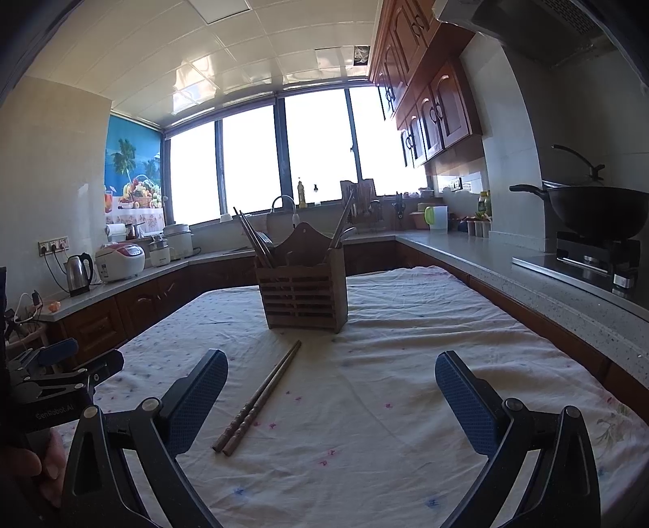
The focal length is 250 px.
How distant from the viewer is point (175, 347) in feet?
1.278

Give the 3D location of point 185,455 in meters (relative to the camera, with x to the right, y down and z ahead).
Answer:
(-0.135, 0.165, 0.160)

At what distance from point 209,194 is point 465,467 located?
264.1 centimetres

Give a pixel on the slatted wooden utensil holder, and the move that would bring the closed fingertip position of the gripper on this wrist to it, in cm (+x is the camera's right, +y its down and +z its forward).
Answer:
(304, 293), offset (-4.3, -1.3, 28.5)

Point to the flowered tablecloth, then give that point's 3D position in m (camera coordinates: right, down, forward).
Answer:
(365,406), at (0.036, 0.129, 0.228)

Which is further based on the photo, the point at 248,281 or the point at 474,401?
the point at 248,281

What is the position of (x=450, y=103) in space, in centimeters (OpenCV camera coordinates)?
(57.9, -84.3, 88.1)

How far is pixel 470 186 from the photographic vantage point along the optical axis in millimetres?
1367

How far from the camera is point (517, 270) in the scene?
430 mm

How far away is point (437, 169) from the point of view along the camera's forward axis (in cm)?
169.0

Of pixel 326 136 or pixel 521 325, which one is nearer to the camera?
pixel 521 325

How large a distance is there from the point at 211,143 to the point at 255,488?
2730 mm

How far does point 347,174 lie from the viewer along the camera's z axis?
6.899ft

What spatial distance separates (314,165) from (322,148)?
19.1 centimetres

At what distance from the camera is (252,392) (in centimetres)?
26.5

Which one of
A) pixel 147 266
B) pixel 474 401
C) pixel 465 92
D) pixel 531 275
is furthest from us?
pixel 147 266

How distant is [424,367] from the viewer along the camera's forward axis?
0.276 m

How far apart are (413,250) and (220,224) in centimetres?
175.0

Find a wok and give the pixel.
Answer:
(596, 211)

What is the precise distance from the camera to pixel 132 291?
1024 millimetres
